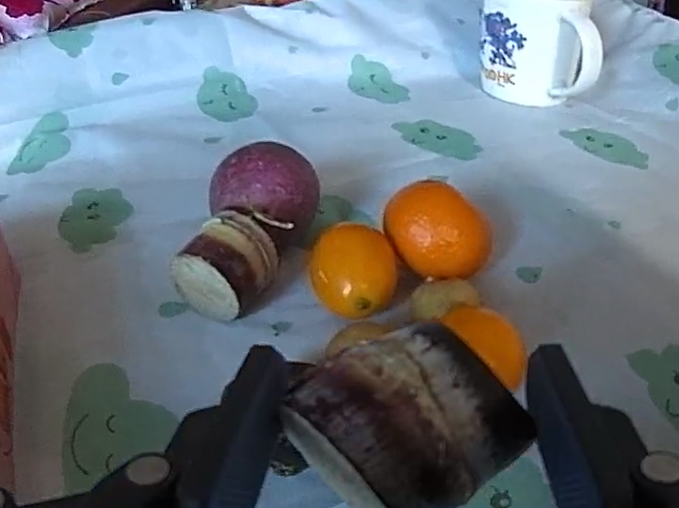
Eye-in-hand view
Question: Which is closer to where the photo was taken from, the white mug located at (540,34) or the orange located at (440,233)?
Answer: orange

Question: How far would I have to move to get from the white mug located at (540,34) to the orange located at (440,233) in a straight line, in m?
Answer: 0.242

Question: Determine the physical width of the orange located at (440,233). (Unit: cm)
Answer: 4.6

